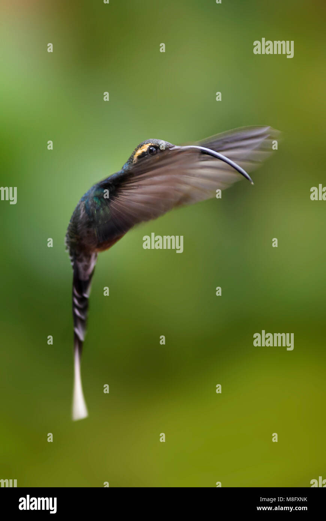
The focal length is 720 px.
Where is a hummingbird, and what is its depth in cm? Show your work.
Position in the image: (149, 201)
Opposite edges: (74, 418), (255, 126)
Span in pixels = √((255 − 74)² + (418 − 126)²) = 344 px
Actual span ≈ 13.5 cm
Depth = focal length × actual span / span in pixels = 720 × 13.5 / 344 = 28.3 cm
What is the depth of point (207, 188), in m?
0.280
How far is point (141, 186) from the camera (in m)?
0.263
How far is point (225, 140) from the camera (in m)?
0.299
